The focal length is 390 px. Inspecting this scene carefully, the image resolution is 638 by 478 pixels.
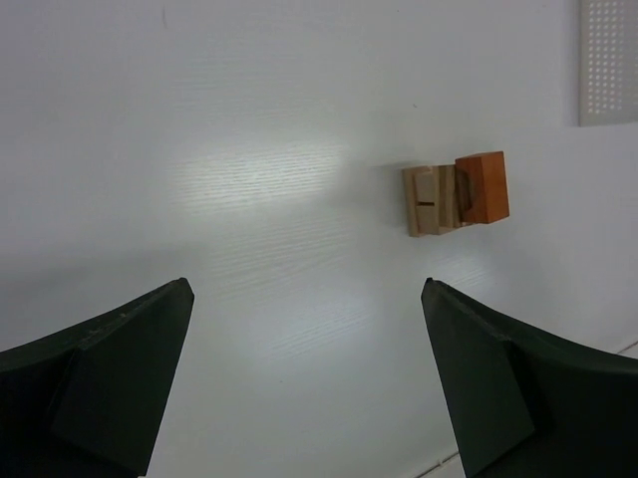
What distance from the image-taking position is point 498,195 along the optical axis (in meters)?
0.345

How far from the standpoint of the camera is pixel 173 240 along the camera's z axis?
0.318m

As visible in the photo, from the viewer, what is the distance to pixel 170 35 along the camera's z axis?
30.2 cm

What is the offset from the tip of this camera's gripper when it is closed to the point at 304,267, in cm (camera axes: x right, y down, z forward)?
(-1.1, 0.8, 22.7)

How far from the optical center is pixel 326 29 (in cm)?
36.2

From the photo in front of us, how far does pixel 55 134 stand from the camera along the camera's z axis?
274 millimetres

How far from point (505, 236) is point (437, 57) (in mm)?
241

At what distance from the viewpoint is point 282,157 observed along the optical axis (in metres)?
0.355

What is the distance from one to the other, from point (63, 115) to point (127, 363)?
0.250m

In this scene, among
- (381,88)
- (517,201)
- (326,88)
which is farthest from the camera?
(517,201)

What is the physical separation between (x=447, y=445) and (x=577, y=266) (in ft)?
1.102

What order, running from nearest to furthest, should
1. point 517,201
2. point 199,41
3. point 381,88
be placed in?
point 199,41 < point 381,88 < point 517,201

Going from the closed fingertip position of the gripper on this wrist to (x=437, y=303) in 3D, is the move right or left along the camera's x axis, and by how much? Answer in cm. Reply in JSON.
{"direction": "right", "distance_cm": 4.5}

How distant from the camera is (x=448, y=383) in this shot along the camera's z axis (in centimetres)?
12.2

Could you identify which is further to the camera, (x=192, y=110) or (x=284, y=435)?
(x=284, y=435)

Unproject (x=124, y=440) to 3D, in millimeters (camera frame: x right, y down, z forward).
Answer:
(-52, 52, 101)

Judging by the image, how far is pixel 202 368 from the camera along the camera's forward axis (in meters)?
0.340

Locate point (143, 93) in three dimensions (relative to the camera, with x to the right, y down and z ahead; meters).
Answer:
(-0.138, -0.112, 0.297)

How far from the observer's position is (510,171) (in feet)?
1.640

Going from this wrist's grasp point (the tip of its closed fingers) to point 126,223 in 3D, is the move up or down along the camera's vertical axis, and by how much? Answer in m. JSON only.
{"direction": "up", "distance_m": 0.031}

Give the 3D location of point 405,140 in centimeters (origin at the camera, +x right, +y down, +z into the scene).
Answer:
(8.8, -10.5, 41.7)

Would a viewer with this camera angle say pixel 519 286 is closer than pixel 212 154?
No

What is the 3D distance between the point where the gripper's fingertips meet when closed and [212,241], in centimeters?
20.4

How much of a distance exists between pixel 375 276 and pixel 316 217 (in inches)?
3.74

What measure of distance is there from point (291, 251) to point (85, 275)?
16.9cm

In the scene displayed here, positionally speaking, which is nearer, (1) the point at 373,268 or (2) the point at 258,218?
(2) the point at 258,218
